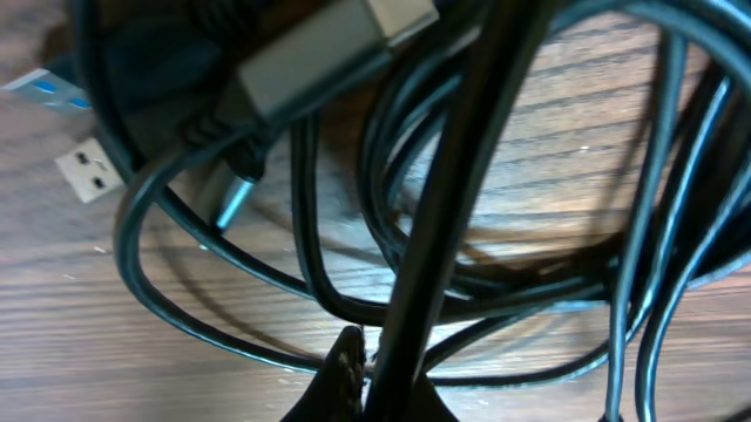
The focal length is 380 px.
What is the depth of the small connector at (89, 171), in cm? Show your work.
Actual span ≈ 1.3 cm
Endpoints: (75, 149), (104, 195)
Span in pixels = √((104 − 75)² + (195 − 149)²) = 54 px
Depth = focal length × actual span ÷ span in pixels = 380 × 1.3 ÷ 54 = 9.1 cm
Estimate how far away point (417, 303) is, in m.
0.07
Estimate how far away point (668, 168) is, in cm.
9.5
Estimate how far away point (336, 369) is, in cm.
6.9
